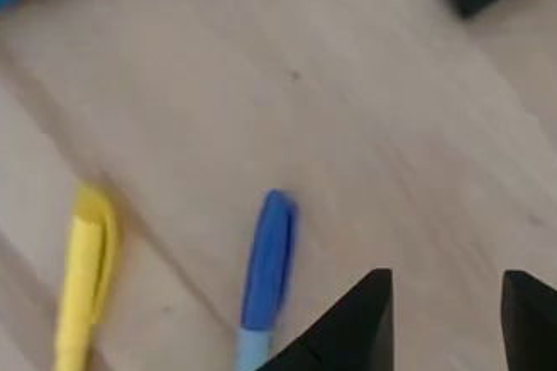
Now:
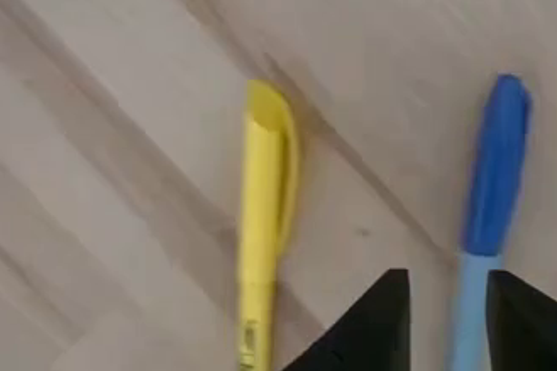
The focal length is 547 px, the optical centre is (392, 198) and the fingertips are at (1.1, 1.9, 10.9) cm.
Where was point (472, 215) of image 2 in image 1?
[247, 299]
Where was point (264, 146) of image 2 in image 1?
[85, 235]
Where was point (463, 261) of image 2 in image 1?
[239, 335]
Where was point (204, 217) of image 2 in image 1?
[34, 293]
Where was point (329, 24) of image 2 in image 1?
[149, 144]
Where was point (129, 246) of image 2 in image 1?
out of view
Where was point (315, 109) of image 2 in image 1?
[134, 208]
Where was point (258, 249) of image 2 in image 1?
[75, 321]
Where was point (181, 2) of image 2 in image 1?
[35, 120]
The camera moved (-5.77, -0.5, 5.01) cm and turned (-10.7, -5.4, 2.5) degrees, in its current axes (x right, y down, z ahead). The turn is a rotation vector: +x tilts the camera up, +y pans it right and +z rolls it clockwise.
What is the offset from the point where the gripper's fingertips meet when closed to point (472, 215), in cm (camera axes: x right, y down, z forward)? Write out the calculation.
In image 1: (247, 299)
Lens distortion: small
With the camera's turn undone = (247, 299) rotated by (10.7, 5.4, -2.5) degrees = (305, 200)
Parallax in x = 305 - 472 = -167 px
Pixels from centre = 305 - 392 = -87 px
Depth = (focal length * move right - pixels from centre * move ahead) / parallax = (547 * (-5.77) - (-87) * 5.01) / (-167) = (-3156.19 - (-435.87)) / (-167) = -2720.32 / (-167) = 16.3 cm
Right of the camera = (x - centre x) * depth / focal length = (472 - 392) * 16.3 / 547 = 2.4 cm
Down from the camera = (y - centre y) * depth / focal length = (215 - 198) * 16.3 / 547 = 0.5 cm
Offset = (right, down, depth) - fingertips = (2.4, 0.5, 16.3) - (1.1, 1.9, 10.9) = (1.3, -1.4, 5.4) cm
Is that point where the fingertips would close? no
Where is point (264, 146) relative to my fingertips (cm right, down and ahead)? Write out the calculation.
In image 1: (85, 235)
Lens distortion: small
With the camera's turn undone = (85, 235) rotated by (10.7, 5.4, -2.5) degrees = (149, 145)
Parallax in x = 149 - 264 = -115 px
Pixels from centre = 149 - 392 = -243 px
Depth = (focal length * move right - pixels from centre * move ahead) / parallax = (547 * (-5.77) - (-243) * 5.01) / (-115) = (-3156.19 - (-1217.43)) / (-115) = -1938.76 / (-115) = 16.9 cm
Right of the camera = (x - centre x) * depth / focal length = (264 - 392) * 16.9 / 547 = -4.0 cm
Down from the camera = (y - centre y) * depth / focal length = (146 - 198) * 16.9 / 547 = -1.6 cm
Offset = (right, down, depth) - fingertips = (-4.0, -1.6, 16.9) - (1.1, 1.9, 10.9) = (-5.1, -3.5, 6.0) cm
Is that point where the fingertips would close? no
